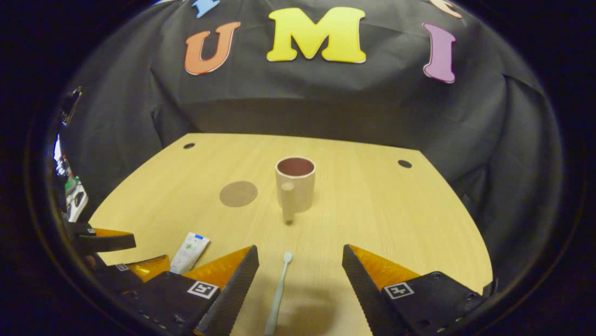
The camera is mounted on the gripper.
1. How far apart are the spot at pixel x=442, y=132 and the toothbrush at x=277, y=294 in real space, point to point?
79.4 centimetres
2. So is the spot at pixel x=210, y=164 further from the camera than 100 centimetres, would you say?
no
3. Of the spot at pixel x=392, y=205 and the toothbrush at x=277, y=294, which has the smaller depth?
the toothbrush at x=277, y=294
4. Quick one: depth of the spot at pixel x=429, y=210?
32.7 centimetres
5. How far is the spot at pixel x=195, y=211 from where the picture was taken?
33.3 centimetres
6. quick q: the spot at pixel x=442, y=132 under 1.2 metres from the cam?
yes
